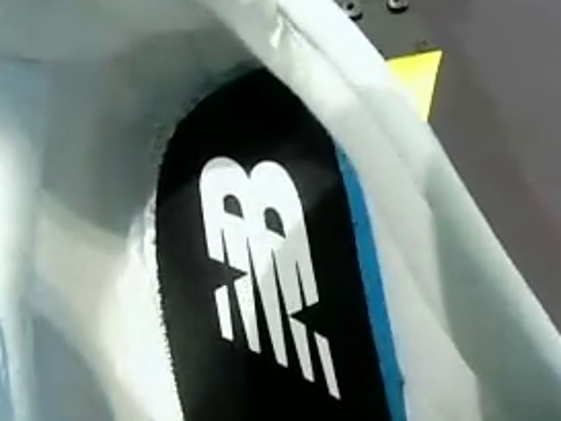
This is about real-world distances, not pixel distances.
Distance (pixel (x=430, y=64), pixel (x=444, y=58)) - 5.7 cm
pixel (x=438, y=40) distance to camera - 14.6 cm
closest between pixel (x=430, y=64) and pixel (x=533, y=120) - pixel (x=430, y=64)
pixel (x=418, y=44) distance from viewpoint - 9.5 cm
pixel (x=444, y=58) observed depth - 14.3 cm
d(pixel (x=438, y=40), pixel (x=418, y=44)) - 6.1 cm
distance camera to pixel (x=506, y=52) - 14.0 cm
